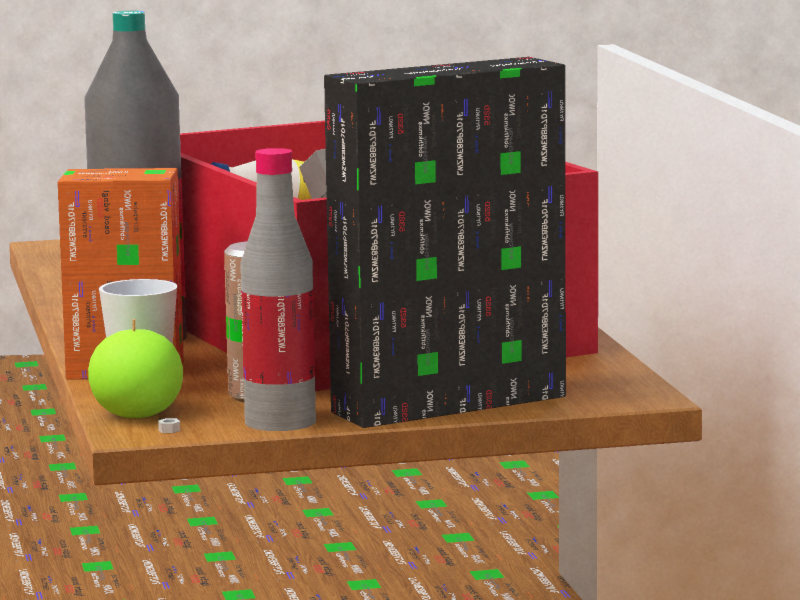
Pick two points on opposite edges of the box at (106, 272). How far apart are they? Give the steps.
True span ≈ 10.6 cm
Edge pixels: (61, 274), (180, 270)
Apparent span = √((180 - 61)² + (274 - 270)²) = 119 px
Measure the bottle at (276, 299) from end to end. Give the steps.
True span ≈ 23.5 cm
Edge pixels: (273, 148), (280, 430)
Apparent span = √((280 - 273)² + (430 - 148)²) = 282 px
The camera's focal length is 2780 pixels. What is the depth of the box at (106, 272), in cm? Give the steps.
Distance from the camera = focal length · true span / apparent span = 2780 · 10.6 / 119 = 247.6 cm
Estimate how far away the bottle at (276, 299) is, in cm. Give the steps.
Distance from the camera = focal length · true span / apparent span = 2780 · 23.5 / 282 = 231.7 cm
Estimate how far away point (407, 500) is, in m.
4.381
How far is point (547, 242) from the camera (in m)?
2.375
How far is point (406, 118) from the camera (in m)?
2.287
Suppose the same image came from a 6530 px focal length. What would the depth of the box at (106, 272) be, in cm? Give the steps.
Distance from the camera = focal length · true span / apparent span = 6530 · 10.6 / 119 = 581.7 cm
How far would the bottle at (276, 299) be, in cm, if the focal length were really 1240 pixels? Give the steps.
Distance from the camera = focal length · true span / apparent span = 1240 · 23.5 / 282 = 103.3 cm
